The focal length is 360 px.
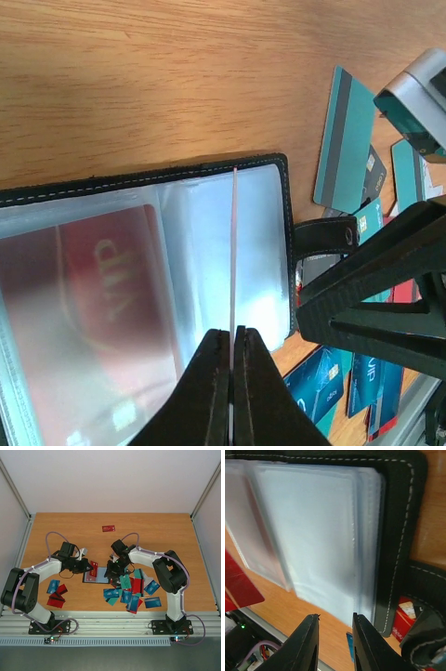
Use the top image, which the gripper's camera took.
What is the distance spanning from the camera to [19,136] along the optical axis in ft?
0.370

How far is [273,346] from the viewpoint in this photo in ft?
0.628

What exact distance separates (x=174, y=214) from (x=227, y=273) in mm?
39

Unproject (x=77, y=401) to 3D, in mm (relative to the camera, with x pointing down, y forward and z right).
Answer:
(61, 124, -50)

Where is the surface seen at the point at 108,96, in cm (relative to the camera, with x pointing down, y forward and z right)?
(-4.5, 12.9, -4.1)

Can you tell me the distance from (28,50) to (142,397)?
0.128 meters

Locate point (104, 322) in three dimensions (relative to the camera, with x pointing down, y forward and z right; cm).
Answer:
(3.5, 12.9, -4.2)

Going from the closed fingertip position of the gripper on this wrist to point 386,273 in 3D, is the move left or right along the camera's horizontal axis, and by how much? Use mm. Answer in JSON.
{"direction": "right", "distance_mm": 62}

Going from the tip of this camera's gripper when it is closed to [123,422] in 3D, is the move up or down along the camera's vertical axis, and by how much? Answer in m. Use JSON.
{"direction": "down", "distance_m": 0.042}

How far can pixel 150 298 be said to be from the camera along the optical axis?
0.139m

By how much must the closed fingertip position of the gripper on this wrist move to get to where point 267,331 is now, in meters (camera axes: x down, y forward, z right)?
(0.023, 0.091, 0.020)

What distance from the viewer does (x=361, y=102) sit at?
0.783 feet

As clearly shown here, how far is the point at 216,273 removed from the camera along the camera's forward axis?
0.159 m

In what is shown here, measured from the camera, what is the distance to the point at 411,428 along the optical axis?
0.371 m

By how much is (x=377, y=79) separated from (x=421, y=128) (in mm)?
122

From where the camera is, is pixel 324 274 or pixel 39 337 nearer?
pixel 39 337

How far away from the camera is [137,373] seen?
0.139 metres

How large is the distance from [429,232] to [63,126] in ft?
0.450

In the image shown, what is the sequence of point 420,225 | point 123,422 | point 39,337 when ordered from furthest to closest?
point 420,225, point 123,422, point 39,337

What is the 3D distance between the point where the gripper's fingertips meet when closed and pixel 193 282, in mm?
58

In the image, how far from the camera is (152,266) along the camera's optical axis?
13.8cm

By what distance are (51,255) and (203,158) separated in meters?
0.075

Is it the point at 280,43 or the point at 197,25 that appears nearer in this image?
the point at 197,25

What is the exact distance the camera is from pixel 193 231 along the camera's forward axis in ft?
0.488

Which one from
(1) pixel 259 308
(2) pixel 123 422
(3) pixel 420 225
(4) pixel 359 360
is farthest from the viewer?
(4) pixel 359 360

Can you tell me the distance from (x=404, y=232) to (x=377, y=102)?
2.37 inches
